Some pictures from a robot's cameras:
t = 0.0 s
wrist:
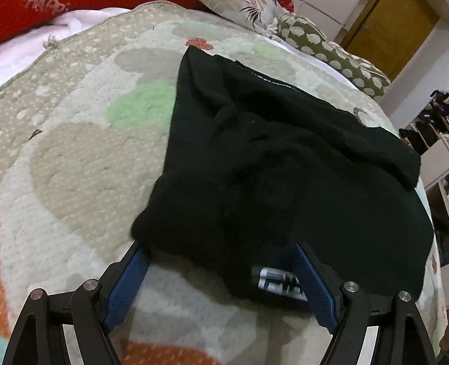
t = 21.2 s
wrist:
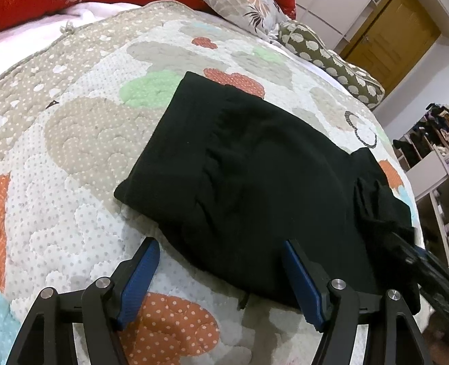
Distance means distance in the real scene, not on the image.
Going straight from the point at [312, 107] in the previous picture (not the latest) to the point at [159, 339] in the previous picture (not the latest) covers 25.5 cm.
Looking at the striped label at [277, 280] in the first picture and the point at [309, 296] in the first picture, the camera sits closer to the point at [309, 296] in the first picture.
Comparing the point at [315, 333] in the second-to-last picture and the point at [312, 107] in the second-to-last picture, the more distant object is the point at [312, 107] in the second-to-last picture.
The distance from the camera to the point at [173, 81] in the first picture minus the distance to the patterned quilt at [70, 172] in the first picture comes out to 9.1 cm.
